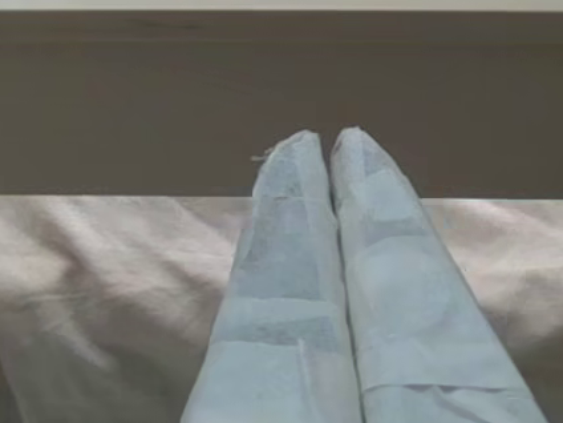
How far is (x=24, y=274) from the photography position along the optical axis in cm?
65.7

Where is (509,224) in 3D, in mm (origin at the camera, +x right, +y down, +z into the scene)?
(176, 10, 673)

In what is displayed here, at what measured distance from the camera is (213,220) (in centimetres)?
67.0

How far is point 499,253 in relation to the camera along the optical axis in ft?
2.169

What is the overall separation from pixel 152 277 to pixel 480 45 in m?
0.381

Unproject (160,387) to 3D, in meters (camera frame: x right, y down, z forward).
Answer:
(-0.095, 0.138, 0.677)

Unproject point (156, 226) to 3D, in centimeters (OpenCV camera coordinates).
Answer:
(-9.8, 1.2, 67.5)

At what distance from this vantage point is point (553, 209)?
0.673 metres

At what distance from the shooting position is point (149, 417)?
686 millimetres

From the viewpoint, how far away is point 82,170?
1.306 ft

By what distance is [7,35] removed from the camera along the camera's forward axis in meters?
0.341

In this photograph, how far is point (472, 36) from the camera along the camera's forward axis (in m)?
0.337

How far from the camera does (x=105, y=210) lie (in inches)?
26.59

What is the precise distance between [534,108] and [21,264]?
1.426 ft

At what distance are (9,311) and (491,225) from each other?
0.374 m

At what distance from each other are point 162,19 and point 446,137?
5.20 inches
